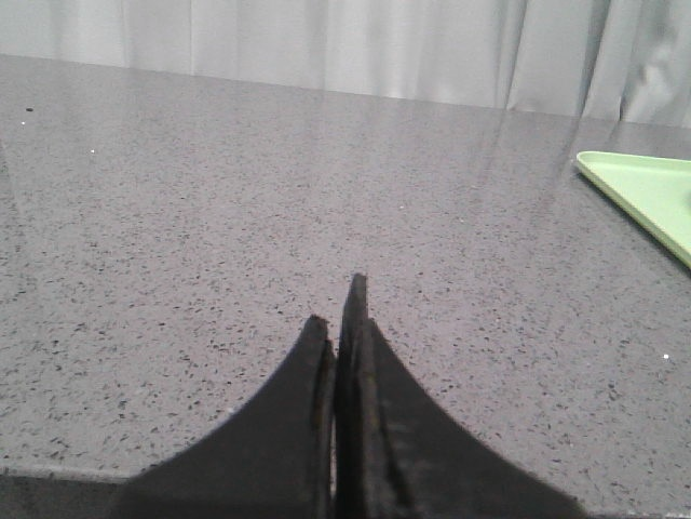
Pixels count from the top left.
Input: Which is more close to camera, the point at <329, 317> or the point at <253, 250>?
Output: point at <329, 317>
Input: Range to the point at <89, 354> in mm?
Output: 221
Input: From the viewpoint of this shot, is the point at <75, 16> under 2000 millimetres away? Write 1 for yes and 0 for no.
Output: 1
